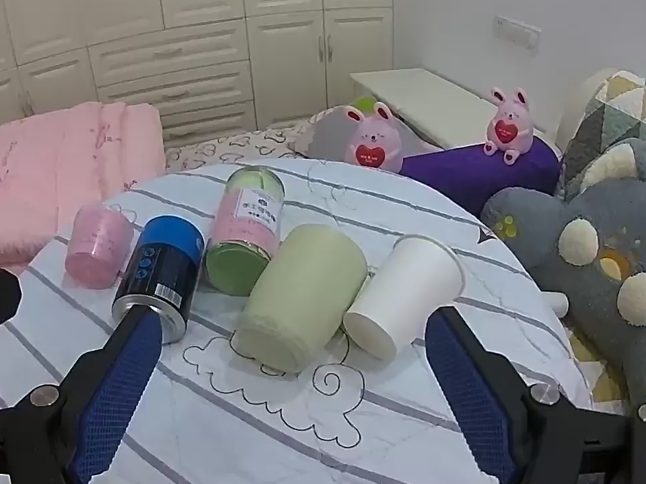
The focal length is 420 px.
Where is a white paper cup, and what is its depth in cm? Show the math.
Location: (420, 276)
Endpoints: (355, 342), (448, 248)
Apparent size = sqrt((448 - 355)**2 + (342 - 248)**2) = 132 px
Actual size ~ 10.3 cm
Depth = focal length * actual size / apparent size = 420 * 10.3 / 132 = 32.8 cm
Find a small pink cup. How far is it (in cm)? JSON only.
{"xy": [102, 236], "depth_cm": 38.4}
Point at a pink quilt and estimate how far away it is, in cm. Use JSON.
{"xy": [5, 188], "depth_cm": 92.7}
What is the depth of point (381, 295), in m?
0.297
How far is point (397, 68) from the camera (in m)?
2.140
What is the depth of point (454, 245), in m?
0.414
